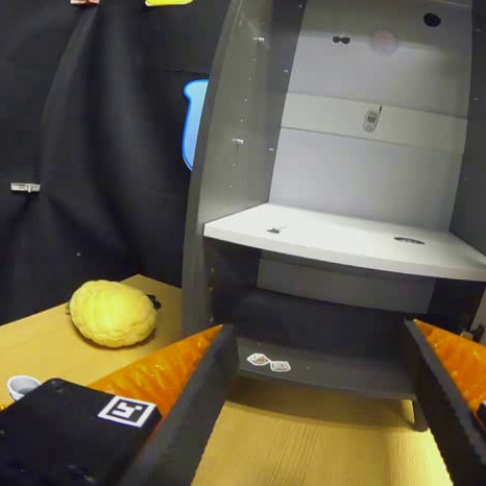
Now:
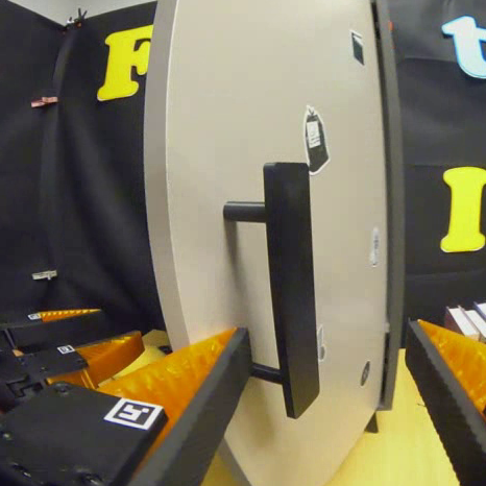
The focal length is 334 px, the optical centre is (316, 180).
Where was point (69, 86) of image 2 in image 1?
out of view
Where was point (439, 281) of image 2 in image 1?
hidden
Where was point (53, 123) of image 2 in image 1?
[87, 23]
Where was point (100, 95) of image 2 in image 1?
[149, 0]
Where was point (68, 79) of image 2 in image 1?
out of view
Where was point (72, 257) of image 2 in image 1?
[60, 172]
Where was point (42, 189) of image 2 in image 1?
[52, 90]
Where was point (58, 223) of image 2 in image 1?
[59, 132]
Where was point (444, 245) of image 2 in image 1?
out of view
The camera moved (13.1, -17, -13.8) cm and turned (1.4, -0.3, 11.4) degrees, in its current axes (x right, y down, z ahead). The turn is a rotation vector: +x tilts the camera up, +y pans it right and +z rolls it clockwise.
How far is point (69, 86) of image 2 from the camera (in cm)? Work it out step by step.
In image 1: out of view, so can't triangulate
Depth ≈ 99.8 cm
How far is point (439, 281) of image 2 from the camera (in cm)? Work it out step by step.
In image 1: hidden, so can't triangulate
Depth ≈ 101.6 cm
